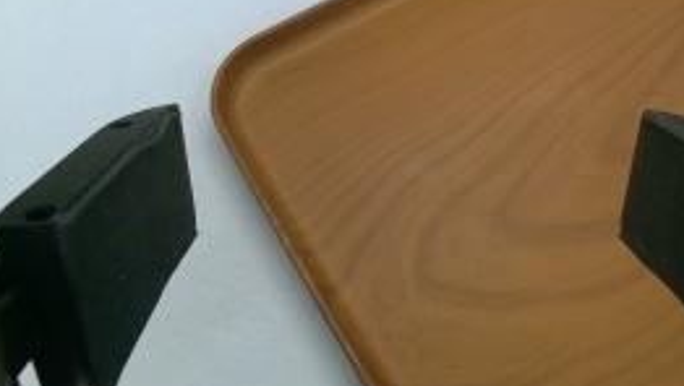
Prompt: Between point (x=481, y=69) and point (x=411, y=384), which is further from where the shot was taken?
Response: point (x=481, y=69)

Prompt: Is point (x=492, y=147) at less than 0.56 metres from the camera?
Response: yes

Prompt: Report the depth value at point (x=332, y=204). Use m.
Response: 0.225 metres

